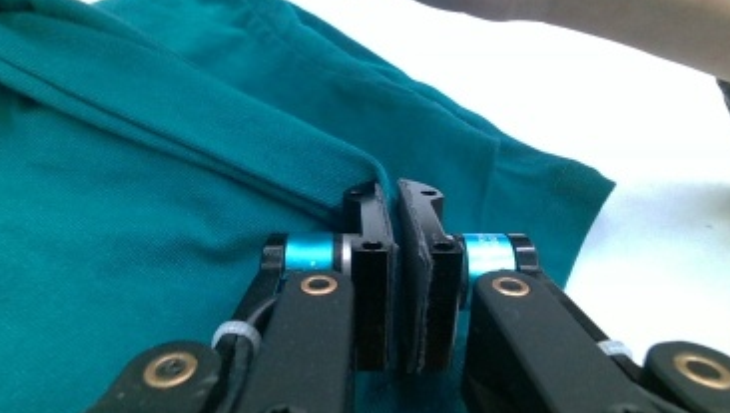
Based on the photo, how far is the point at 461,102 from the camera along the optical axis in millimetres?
217

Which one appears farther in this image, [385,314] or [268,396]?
[385,314]

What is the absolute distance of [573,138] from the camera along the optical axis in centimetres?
21.4

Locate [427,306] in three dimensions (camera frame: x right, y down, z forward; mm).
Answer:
(12, 20, 85)

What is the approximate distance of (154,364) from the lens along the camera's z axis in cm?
5.7

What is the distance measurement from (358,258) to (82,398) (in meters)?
0.07

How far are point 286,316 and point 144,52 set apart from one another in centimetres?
12.1

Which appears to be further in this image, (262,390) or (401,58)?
(401,58)

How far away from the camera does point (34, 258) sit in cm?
10.9

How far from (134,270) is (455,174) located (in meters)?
0.11

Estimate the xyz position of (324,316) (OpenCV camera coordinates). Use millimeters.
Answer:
(-6, 16, 64)

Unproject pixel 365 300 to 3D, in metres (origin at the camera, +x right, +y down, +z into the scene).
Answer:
(0.000, 0.019, 0.085)

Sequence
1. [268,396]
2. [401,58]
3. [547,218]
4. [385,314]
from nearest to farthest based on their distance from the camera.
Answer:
1. [268,396]
2. [385,314]
3. [547,218]
4. [401,58]

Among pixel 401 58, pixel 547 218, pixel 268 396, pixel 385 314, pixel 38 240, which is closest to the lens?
pixel 268 396

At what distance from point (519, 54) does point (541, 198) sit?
10.8cm

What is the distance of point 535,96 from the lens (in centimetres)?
22.7

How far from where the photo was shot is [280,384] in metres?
0.05

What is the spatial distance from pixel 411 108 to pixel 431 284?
10.6cm

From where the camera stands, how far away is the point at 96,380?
9.8 centimetres

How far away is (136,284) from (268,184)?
0.151 feet

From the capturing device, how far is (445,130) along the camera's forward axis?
17.2 cm

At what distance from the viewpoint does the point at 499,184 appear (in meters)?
0.17

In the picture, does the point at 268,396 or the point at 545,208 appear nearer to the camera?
the point at 268,396
